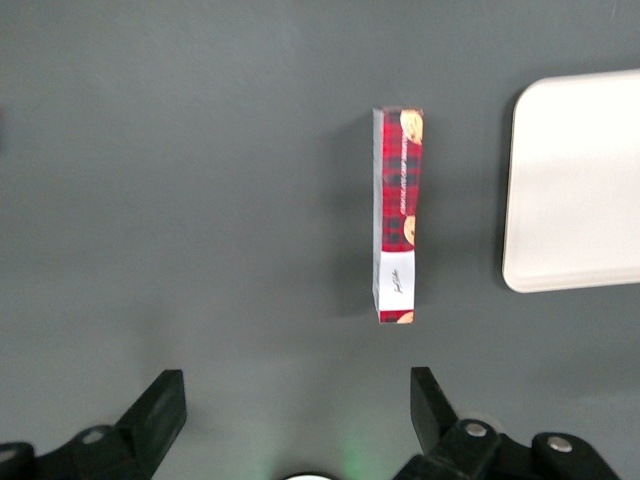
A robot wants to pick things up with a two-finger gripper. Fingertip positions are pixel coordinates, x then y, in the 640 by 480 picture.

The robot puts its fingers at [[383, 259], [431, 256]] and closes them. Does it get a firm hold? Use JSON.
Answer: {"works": false, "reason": "finger_hits_object"}

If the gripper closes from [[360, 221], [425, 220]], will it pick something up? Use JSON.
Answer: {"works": true}

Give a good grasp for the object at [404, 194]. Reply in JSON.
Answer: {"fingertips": [[368, 220], [417, 219]]}

